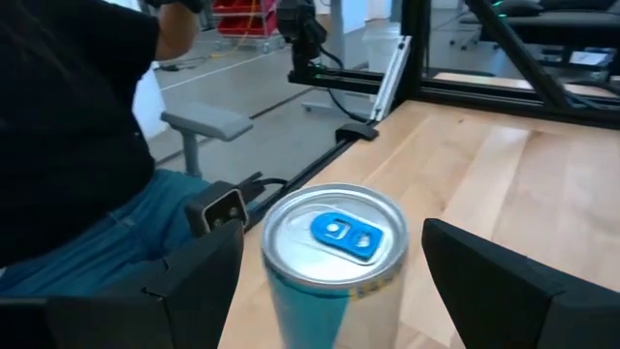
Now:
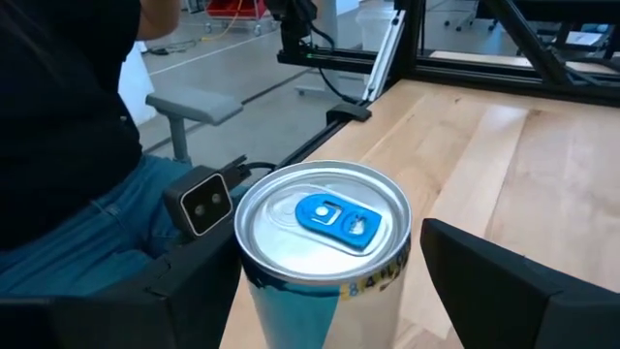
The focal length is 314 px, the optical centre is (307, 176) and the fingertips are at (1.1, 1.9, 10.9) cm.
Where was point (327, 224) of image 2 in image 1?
[338, 238]
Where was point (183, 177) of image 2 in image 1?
[204, 192]
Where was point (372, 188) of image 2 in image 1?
[376, 208]
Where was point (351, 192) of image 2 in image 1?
[357, 211]
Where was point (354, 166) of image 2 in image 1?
[360, 188]
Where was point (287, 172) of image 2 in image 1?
[302, 193]
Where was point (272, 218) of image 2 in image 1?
[291, 233]
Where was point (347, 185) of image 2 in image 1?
[354, 205]
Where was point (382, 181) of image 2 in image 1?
[384, 202]
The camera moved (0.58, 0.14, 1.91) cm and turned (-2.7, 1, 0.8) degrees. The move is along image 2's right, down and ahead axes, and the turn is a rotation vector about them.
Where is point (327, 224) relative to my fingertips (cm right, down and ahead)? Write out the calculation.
In image 1: (338, 238)
Lens distortion: small
Without the rotation = (338, 238) rotated by (2.7, -1, -0.8) degrees = (333, 222)
Shift in x = 333 - 327 = 6 px, too small to triangulate
Depth by eye ≈ 9.0 cm
Right of the camera = (x - centre x) * depth / focal length = (327 - 307) * 9.0 / 314 = 0.6 cm
Down from the camera = (y - centre y) * depth / focal length = (224 - 176) * 9.0 / 314 = 1.4 cm
Offset = (right, down, depth) - fingertips = (0.6, 1.4, 9.0) - (1.1, 1.9, 10.9) = (-0.5, -0.5, -1.9) cm
Between the fingers? maybe
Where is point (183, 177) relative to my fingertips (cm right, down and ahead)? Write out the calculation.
In image 1: (204, 192)
Lens distortion: small
Without the rotation = (204, 192) rotated by (2.7, -1, -0.8) degrees = (198, 179)
Shift in x = 198 - 183 = 15 px
Pixels from centre = 198 - 307 = -109 px
Depth = (focal length * move right - pixels from centre * move ahead) / shift = (314 * 0.58 - (-109) * 1.91) / 15 = (182.12 - (-208.19)) / 15 = 390.31 / 15 = 26.0 cm
Right of the camera = (x - centre x) * depth / focal length = (183 - 307) * 26.0 / 314 = -10.3 cm
Down from the camera = (y - centre y) * depth / focal length = (177 - 176) * 26.0 / 314 = 0.1 cm
Offset = (right, down, depth) - fingertips = (-10.3, 0.1, 26.0) - (1.1, 1.9, 10.9) = (-11.4, -1.8, 15.1) cm
Between the fingers? no
